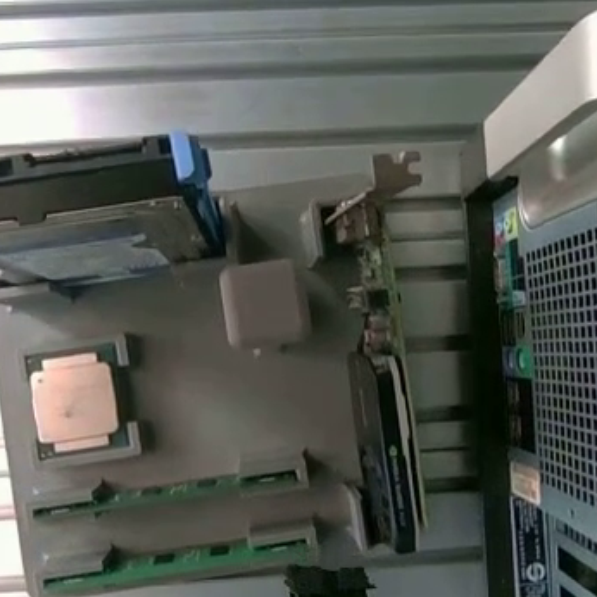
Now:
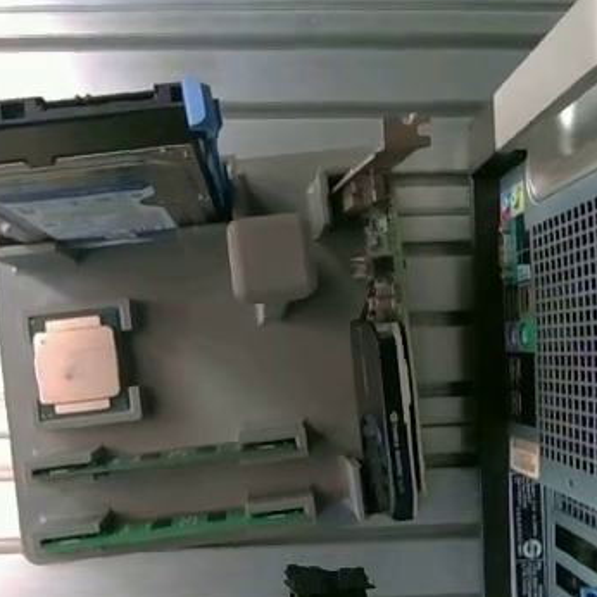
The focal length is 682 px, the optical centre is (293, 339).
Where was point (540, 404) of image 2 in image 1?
[539, 431]
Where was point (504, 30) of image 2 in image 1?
[496, 51]
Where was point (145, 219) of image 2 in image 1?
[139, 259]
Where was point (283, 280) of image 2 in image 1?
[278, 326]
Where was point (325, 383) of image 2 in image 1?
[324, 413]
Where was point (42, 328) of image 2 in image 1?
[39, 367]
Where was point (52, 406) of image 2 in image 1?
[51, 444]
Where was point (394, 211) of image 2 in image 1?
[387, 243]
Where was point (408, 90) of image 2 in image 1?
[399, 115]
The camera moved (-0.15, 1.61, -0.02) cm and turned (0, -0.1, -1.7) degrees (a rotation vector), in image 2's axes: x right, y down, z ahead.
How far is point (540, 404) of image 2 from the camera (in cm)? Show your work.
Same point in image 1: (539, 431)
Lens distortion: small
Without the rotation = (539, 431) rotated by (0, 0.1, 1.7) degrees = (538, 438)
Disparity in y = 438 - 404 = 34 px
Pixels from centre = 438 - 339 = 99 px
Depth = (focal length * move down - pixels from centre * move ahead) / disparity = (682 * 1.61 - 99 * (-0.02)) / 34 = (1098.02 - (-1.98)) / 34 = 1100 / 34 = 32.4 cm
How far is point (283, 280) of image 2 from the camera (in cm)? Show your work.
Same point in image 1: (278, 326)
Lens distortion: small
Without the rotation = (278, 326) rotated by (0, 0.1, 1.7) degrees = (280, 326)
Disparity in y = 326 - 280 = 46 px
Pixels from centre = 326 - 339 = -13 px
Depth = (focal length * move down - pixels from centre * move ahead) / disparity = (682 * 1.61 - (-13) * (-0.02)) / 46 = (1098.02 - 0.26) / 46 = 1097.76 / 46 = 23.9 cm
